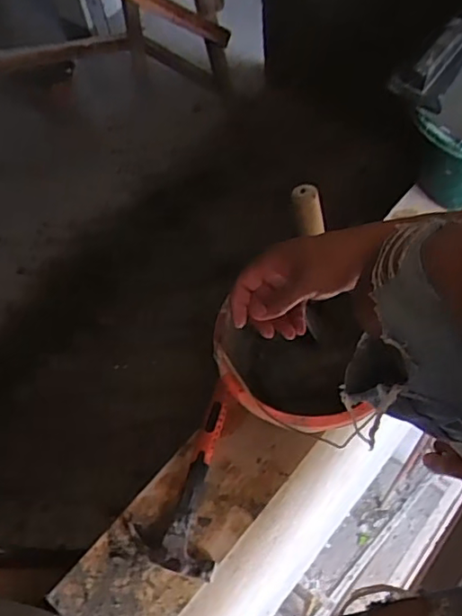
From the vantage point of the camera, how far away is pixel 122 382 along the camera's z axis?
2.056 m

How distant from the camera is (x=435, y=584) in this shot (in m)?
0.634

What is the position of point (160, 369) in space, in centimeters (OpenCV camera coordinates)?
(-24.9, 21.8, 206.6)

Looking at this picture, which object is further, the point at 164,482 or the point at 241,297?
the point at 164,482

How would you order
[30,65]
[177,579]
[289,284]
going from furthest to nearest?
[30,65]
[177,579]
[289,284]

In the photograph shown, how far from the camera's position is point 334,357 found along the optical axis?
81.2 centimetres

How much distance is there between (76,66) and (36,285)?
948 millimetres

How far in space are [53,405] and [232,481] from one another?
1.396 meters

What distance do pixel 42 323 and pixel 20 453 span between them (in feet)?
1.551

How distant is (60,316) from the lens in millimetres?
2145

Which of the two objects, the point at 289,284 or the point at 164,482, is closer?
the point at 289,284

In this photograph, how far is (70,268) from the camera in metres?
2.170

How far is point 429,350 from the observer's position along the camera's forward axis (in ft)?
1.343

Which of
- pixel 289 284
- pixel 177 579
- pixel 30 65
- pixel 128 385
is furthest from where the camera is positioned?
pixel 30 65

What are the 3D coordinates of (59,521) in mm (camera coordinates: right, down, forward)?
(-519, 645, 1730)

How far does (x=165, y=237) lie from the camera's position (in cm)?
210.7

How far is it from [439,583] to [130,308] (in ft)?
5.317

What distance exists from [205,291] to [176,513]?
4.543 feet

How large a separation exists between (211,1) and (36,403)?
61.14 inches

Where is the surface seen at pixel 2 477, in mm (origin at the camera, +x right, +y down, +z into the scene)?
(-796, 589, 2013)

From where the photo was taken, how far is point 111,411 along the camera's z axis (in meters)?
2.042

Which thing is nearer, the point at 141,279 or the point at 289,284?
the point at 289,284

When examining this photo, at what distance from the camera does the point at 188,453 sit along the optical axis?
32.76 inches
